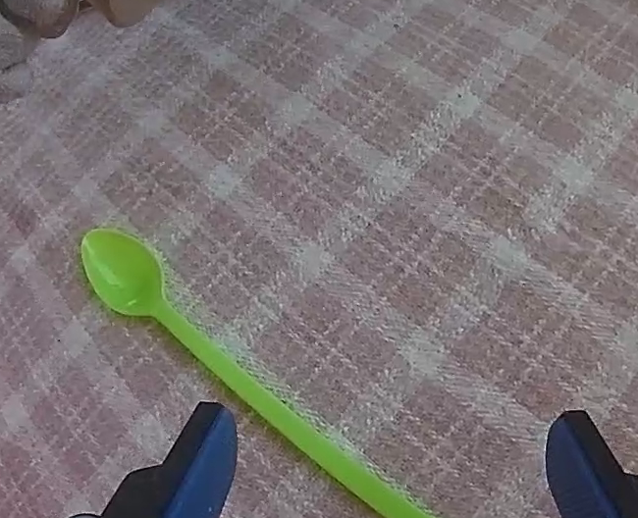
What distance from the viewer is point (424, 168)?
0.201 metres

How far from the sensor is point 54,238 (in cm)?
22.9

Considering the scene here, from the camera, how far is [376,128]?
212 millimetres

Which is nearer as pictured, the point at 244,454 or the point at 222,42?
the point at 244,454

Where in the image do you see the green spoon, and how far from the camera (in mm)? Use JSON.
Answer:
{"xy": [279, 408], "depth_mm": 180}

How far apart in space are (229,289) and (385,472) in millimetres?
79

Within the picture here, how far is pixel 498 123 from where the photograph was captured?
0.202 meters

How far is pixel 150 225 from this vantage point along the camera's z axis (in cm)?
21.9

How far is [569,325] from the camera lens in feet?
0.554

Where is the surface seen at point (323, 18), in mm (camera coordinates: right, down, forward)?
(0, -101, 240)

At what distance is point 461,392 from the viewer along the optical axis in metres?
0.169

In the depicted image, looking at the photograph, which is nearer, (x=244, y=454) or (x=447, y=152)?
(x=244, y=454)

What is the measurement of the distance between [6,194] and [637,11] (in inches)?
11.12

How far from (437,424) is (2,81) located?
0.599 ft

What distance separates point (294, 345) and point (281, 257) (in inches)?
1.22

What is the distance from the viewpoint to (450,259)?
0.186m

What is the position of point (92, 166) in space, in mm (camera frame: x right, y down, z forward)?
(-95, -38, 239)

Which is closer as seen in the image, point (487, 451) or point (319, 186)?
point (487, 451)
